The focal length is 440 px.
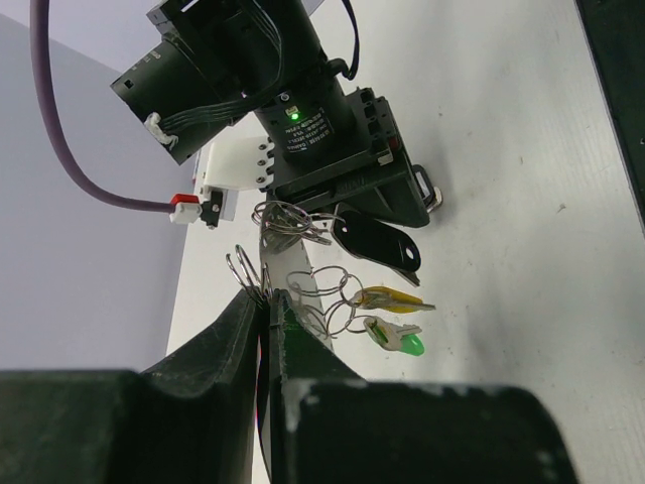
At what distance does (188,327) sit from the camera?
700 mm

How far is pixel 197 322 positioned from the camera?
684 mm

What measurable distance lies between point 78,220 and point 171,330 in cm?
26.1

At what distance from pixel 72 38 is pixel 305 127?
0.802 meters

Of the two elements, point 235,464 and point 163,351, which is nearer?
point 235,464

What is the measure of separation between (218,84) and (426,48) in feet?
0.960

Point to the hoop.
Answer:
(303, 289)

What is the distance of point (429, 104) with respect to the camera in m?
0.420

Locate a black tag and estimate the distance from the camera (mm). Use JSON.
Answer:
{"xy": [376, 241], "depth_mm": 190}

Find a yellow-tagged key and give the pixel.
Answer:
(393, 298)

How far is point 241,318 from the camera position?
0.109 meters

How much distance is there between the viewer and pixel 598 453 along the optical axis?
9.44 inches

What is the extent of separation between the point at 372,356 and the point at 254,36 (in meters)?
0.268

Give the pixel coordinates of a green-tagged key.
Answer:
(398, 338)

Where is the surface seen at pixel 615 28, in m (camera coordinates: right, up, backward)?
(0.191, 0.139, -0.304)

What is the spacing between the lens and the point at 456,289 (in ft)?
1.104

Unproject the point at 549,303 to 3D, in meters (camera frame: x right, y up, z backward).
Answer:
(0.140, -0.038, -0.282)

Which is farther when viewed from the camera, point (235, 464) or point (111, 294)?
point (111, 294)

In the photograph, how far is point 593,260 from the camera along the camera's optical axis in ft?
0.890

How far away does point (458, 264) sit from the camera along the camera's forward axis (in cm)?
34.2
